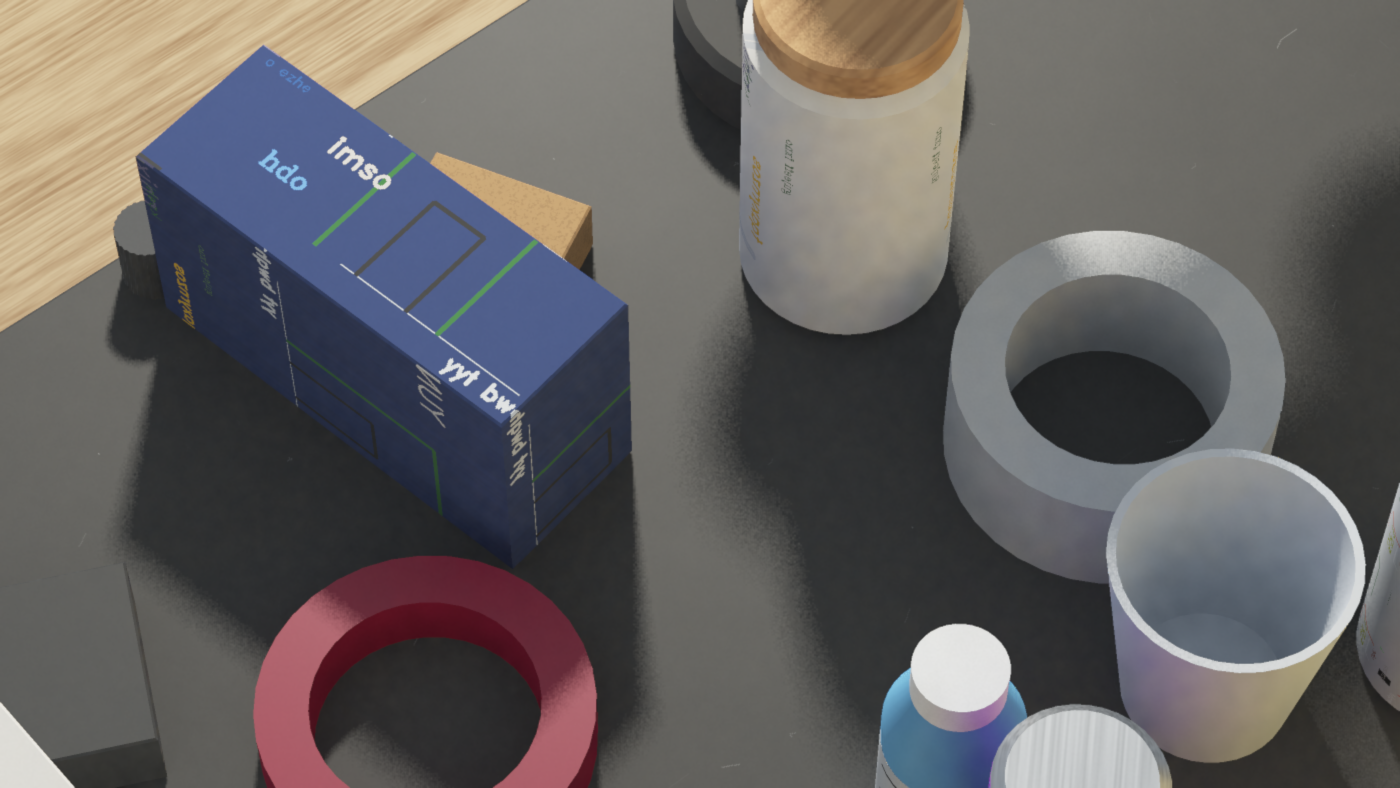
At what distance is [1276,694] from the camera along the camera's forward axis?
122.5 centimetres

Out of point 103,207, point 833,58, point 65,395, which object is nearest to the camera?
point 833,58

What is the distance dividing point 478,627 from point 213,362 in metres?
0.150

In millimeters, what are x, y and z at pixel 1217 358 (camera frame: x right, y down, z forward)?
(176, -12, 1321)

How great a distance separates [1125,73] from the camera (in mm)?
1429

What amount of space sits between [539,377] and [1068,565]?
7.73 inches

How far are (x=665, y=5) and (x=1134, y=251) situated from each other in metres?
0.222

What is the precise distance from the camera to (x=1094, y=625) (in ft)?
4.282

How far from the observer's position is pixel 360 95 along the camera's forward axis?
2.174 m

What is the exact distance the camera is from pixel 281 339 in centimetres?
131.7

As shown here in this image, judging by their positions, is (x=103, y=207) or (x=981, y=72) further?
(x=103, y=207)

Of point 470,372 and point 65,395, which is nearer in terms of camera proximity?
point 470,372

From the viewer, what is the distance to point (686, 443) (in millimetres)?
1343

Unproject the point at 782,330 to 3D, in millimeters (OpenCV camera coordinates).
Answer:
(29, -22, 1368)

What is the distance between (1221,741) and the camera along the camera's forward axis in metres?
1.259

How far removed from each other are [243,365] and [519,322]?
0.469 ft

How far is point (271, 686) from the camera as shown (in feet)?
4.151

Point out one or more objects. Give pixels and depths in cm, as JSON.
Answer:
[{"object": "box", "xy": [390, 304], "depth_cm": 126.3}]
